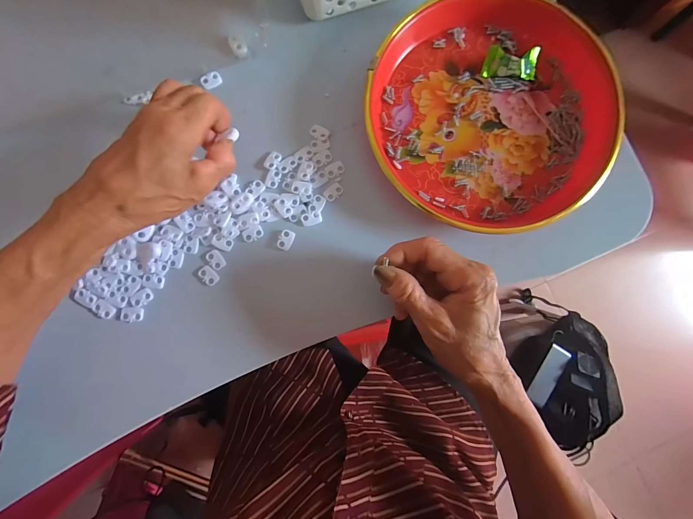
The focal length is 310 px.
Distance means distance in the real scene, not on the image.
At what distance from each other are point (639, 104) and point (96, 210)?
5.595ft

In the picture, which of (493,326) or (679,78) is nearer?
(493,326)

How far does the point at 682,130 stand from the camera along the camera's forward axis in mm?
1091

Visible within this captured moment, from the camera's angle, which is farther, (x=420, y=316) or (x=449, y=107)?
(x=449, y=107)

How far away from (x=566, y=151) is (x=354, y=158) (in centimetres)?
20.0

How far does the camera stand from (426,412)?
15.44 inches

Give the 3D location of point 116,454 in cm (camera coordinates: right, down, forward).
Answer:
(-53.3, 45.4, 70.8)

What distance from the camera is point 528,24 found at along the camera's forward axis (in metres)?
0.292

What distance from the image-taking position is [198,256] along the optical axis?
0.277 meters

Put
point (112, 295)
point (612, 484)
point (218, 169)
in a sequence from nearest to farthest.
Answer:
point (218, 169) < point (112, 295) < point (612, 484)

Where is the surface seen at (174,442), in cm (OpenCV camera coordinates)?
(-52.1, 55.6, 92.5)

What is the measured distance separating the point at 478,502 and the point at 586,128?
42.0cm

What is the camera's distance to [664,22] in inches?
46.53

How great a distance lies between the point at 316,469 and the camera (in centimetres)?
29.2

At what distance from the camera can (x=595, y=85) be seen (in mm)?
279

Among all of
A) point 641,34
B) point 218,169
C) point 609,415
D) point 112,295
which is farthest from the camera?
point 641,34

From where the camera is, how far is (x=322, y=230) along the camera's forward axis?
0.282 m

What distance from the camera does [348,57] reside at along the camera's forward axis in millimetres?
299

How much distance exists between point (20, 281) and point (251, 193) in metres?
0.164

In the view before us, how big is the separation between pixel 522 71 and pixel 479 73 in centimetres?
3.8

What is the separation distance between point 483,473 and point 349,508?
0.745ft

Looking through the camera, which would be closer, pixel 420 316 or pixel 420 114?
pixel 420 316

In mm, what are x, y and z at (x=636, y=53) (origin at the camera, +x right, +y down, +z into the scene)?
(1219, -867, 1280)
